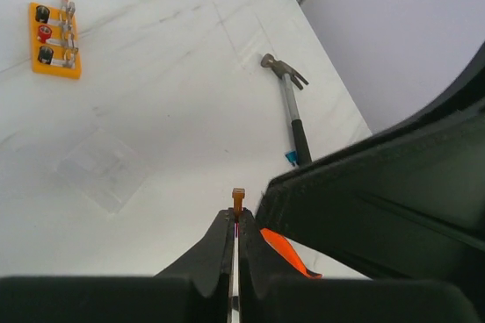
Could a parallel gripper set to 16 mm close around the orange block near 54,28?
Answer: no
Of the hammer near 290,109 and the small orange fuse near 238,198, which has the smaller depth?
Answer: the small orange fuse
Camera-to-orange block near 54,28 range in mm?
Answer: about 315 mm
